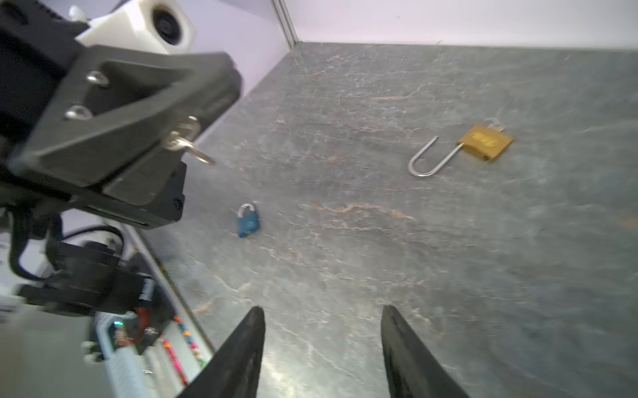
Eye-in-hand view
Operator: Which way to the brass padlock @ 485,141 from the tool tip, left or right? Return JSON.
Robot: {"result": "right"}
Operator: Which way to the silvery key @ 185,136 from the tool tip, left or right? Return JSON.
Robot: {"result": "left"}
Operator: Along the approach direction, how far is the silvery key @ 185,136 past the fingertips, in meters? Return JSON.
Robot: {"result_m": 0.040}
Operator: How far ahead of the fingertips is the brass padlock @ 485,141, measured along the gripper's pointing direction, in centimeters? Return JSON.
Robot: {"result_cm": 26.5}
